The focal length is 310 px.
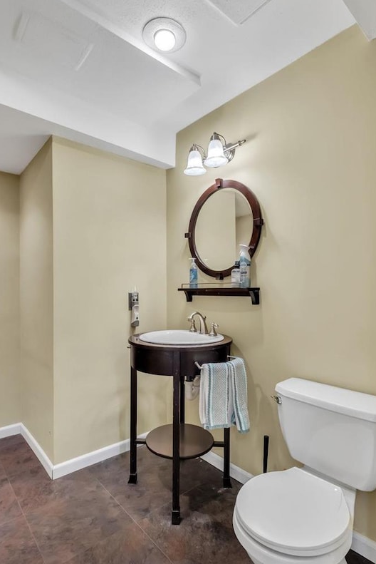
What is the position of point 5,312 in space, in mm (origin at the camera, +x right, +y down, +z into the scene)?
(-1554, 263, 2600)

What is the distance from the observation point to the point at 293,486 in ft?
4.13

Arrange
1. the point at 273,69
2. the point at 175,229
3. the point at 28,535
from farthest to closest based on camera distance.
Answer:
the point at 175,229 > the point at 273,69 > the point at 28,535

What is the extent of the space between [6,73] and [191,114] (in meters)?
1.15

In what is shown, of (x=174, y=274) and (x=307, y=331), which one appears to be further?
(x=174, y=274)

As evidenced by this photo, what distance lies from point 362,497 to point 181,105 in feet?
8.02

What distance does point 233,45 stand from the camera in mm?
1661

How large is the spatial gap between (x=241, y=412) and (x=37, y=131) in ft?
6.91

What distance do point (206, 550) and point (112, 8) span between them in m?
2.51

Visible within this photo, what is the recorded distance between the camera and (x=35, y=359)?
7.59 feet

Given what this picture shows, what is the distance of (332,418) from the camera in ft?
4.36

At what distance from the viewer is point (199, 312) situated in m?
2.28

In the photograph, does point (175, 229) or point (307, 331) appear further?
point (175, 229)

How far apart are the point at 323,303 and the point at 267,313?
343mm

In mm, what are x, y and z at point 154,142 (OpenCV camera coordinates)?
(-260, -1053, 2393)

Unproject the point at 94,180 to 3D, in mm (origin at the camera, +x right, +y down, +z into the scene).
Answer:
(-658, -705, 2185)

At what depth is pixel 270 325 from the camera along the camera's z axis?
1.83 metres

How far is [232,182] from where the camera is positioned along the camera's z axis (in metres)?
2.04

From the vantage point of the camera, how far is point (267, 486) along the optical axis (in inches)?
49.4

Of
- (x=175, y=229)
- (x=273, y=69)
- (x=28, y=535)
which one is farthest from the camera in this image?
(x=175, y=229)

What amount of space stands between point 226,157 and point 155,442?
73.9 inches

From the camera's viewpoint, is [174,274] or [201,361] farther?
[174,274]

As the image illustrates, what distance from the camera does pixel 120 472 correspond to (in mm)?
2038
